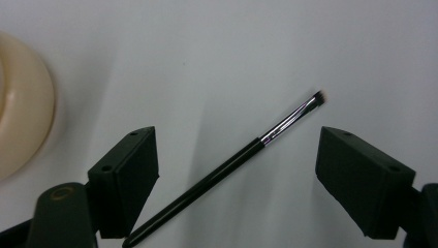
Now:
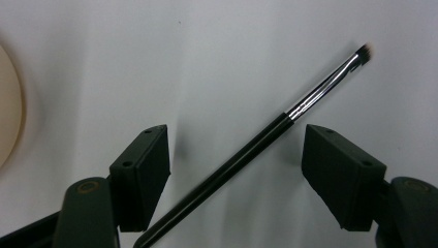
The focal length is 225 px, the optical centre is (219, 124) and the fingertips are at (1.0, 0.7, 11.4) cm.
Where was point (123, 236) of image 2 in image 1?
[103, 242]
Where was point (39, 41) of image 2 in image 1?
[75, 69]
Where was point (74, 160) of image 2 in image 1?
[85, 163]
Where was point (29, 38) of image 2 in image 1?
[67, 66]
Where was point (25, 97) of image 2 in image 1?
[55, 110]
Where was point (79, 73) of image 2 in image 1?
[101, 95]
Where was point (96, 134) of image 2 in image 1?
[106, 144]
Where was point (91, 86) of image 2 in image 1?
[109, 105]
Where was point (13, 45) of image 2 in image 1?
[55, 70]
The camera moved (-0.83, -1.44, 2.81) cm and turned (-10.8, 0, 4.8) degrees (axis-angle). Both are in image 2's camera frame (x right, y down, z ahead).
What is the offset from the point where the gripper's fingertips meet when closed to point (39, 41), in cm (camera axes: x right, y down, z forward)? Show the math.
Same point in image 1: (75, 69)
Lens distortion: small
Without the rotation = (75, 69) rotated by (10.8, 0, -4.8) degrees = (60, 35)
Shift in x = 60 - 39 = 21 px
Pixels from centre = 60 - 219 = -159 px
Depth = (focal length * move right - pixels from centre * move ahead) / shift = (225 * (-0.83) - (-159) * 2.81) / 21 = (-186.75 - (-446.79)) / 21 = 260.04 / 21 = 12.4 cm
Right of the camera = (x - centre x) * depth / focal length = (39 - 219) * 12.4 / 225 = -9.9 cm
Down from the camera = (y - centre y) * depth / focal length = (41 - 124) * 12.4 / 225 = -4.6 cm
Offset = (right, down, depth) - fingertips = (-9.9, -4.6, 12.4) - (1.0, 0.7, 11.4) = (-10.9, -5.3, 1.0) cm
If I closed now, would that point be between the fingertips? no
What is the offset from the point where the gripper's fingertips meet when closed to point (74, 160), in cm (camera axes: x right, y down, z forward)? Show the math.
Same point in image 1: (85, 163)
Lens distortion: small
Without the rotation = (85, 163) rotated by (10.8, 0, -4.8) degrees = (89, 131)
Shift in y = 131 - 160 = -29 px
Pixels from centre = 131 - 124 = 7 px
Depth = (focal length * move down - pixels from centre * move ahead) / shift = (225 * (-1.44) - 7 * 2.81) / (-29) = (-324 - 19.67) / (-29) = -343.67 / (-29) = 11.9 cm
Right of the camera = (x - centre x) * depth / focal length = (74 - 219) * 11.9 / 225 = -7.7 cm
Down from the camera = (y - centre y) * depth / focal length = (160 - 124) * 11.9 / 225 = 1.9 cm
Offset = (right, down, depth) - fingertips = (-7.7, 1.9, 11.9) - (1.0, 0.7, 11.4) = (-8.7, 1.2, 0.5) cm
If I closed now, would that point be between the fingertips? no
